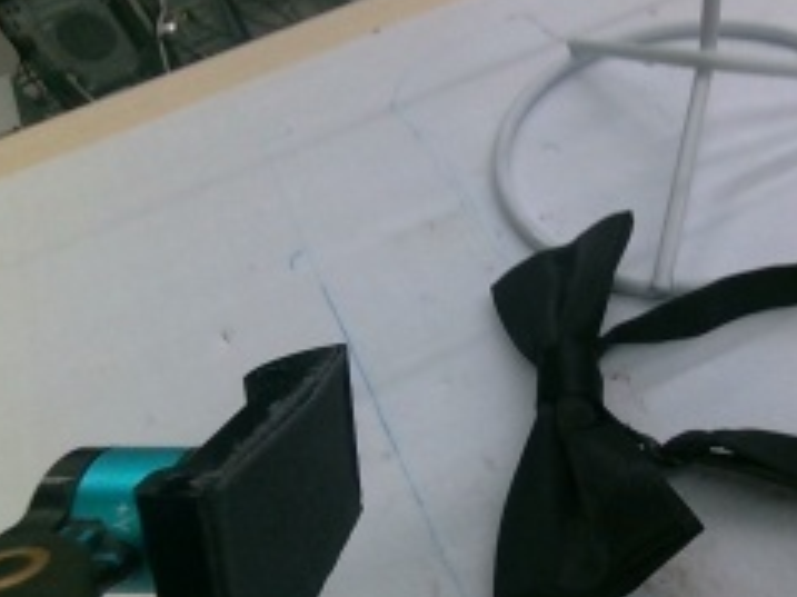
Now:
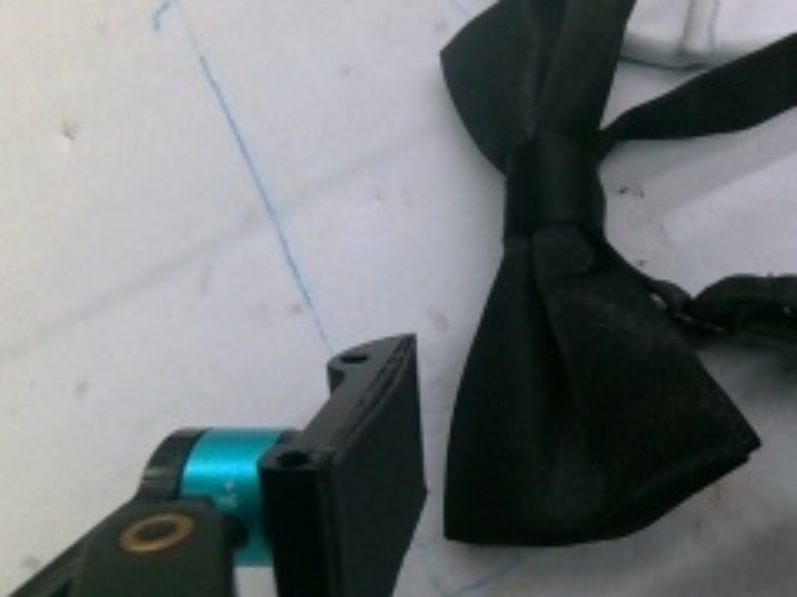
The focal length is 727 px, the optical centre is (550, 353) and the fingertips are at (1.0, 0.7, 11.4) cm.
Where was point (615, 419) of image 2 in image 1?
[610, 517]
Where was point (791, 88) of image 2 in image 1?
[724, 311]
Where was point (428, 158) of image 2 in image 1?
[481, 355]
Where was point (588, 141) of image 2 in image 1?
[591, 344]
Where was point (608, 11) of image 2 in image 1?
[604, 262]
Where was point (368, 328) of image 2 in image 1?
[438, 467]
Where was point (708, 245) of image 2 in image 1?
[673, 412]
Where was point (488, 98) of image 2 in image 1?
[525, 316]
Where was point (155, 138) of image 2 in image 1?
[288, 341]
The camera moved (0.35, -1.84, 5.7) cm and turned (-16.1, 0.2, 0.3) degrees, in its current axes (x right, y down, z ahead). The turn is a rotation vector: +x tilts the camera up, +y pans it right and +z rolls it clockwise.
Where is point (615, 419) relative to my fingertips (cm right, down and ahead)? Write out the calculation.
Same point in image 1: (610, 517)
Lens distortion: small
With the camera's turn undone = (610, 517) rotated by (16.1, -0.2, -0.3) degrees = (606, 310)
Shift in y = 310 − 419 = -109 px
Pixels from centre = 310 − 353 = -43 px
Depth = (focal length × move down − pixels from centre × move ahead) ÷ shift = (727 × (-1.84) − (-43) × 5.7) ÷ (-109) = (-1337.68 − (-245.1)) ÷ (-109) = -1092.58 ÷ (-109) = 10.0 cm
Right of the camera = (x − centre x) × depth ÷ focal length = (615 − 550) × 10.0 ÷ 727 = 0.9 cm
Down from the camera = (y − centre y) × depth ÷ focal length = (419 − 353) × 10.0 ÷ 727 = 0.9 cm
From the fingertips = (right, down, depth) − fingertips = (0.9, 0.9, 10.0) − (1.0, 0.7, 11.4) = (-0.1, 0.2, -1.4) cm
Would closing now pinch that exact spot? yes
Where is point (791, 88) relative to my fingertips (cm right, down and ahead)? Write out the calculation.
Same point in image 1: (724, 311)
Lens distortion: small
With the camera's turn undone = (724, 311) rotated by (16.1, -0.2, -0.3) degrees = (731, 96)
Shift in x = 731 − 791 = -60 px
Pixels from centre = 731 − 550 = 181 px
Depth = (focal length × move right − pixels from centre × move ahead) ÷ shift = (727 × 0.35 − 181 × 5.7) ÷ (-60) = (254.45 − 1031.7) ÷ (-60) = -777.25 ÷ (-60) = 13.0 cm
Right of the camera = (x − centre x) × depth ÷ focal length = (791 − 550) × 13.0 ÷ 727 = 4.3 cm
Down from the camera = (y − centre y) × depth ÷ focal length = (88 − 353) × 13.0 ÷ 727 = -4.7 cm
From the fingertips = (right, down, depth) − fingertips = (4.3, -4.7, 13.0) − (1.0, 0.7, 11.4) = (3.3, -5.4, 1.6) cm
Would closing now pinch that exact spot? no
